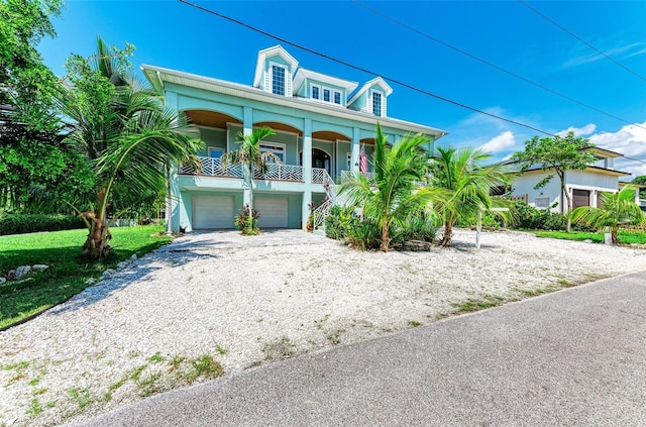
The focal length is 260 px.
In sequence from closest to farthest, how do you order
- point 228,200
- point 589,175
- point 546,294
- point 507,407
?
point 507,407
point 546,294
point 228,200
point 589,175

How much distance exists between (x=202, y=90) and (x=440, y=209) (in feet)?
36.9

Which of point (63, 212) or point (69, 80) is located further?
point (63, 212)

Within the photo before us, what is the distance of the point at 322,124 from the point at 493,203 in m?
9.23

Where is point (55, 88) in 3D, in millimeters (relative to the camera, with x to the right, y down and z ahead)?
(-4241, -1981, 4039)

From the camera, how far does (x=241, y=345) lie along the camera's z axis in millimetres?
2838

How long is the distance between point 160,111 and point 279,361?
6.32 meters

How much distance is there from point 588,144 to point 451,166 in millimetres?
15456

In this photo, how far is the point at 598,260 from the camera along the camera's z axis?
8.00 m

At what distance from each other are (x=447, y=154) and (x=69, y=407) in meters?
9.68

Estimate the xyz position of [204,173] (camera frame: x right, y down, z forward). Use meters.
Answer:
(-5.67, -1.93, 12.20)

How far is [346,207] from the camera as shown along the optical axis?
33.1ft

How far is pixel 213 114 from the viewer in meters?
12.8

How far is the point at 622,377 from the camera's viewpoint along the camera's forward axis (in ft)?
7.57

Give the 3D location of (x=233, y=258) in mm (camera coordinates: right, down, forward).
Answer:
(-2343, 1191, 6695)

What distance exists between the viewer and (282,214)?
16.2m

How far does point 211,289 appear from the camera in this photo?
4.56m

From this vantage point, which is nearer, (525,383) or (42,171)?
(525,383)

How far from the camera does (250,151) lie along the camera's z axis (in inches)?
458

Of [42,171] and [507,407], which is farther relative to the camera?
[42,171]

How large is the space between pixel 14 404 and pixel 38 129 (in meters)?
4.04

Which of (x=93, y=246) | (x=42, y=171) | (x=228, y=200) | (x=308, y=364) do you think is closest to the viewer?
(x=308, y=364)

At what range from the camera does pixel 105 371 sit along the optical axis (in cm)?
237
